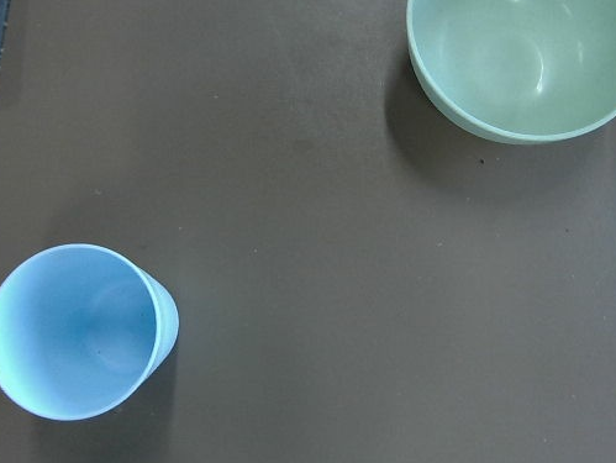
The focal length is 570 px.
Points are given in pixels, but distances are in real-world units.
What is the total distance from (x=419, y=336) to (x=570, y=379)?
9.1 cm

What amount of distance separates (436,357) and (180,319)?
0.493 feet

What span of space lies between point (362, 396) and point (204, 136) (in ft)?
0.596

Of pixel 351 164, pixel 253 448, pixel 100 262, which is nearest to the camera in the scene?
pixel 100 262

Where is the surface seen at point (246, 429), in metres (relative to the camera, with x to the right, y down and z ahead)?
(-0.035, 0.112, 0.327)

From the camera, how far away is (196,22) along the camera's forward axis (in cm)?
36.1

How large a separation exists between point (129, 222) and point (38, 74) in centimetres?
11.2

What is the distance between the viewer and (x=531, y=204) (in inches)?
13.53

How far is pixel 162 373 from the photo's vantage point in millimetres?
332

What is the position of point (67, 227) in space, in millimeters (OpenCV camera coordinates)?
(-144, -2, 344)

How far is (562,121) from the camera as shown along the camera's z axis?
1.050 ft

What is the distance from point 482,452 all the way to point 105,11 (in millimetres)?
351

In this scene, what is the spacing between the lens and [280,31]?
0.360 metres

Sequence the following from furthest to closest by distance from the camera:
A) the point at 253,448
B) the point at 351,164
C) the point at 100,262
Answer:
the point at 351,164
the point at 253,448
the point at 100,262

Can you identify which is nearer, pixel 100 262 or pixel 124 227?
pixel 100 262

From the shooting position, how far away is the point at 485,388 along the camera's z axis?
1.080 feet

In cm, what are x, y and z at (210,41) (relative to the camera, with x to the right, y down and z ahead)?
(-6.2, -12.0, 35.9)

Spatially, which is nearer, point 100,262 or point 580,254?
point 100,262

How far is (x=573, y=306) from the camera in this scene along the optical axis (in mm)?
335

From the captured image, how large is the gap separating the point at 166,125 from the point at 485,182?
0.199 meters

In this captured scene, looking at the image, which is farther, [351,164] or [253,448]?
[351,164]

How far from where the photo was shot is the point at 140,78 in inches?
14.02

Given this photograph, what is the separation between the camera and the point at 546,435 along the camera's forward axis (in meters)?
0.325
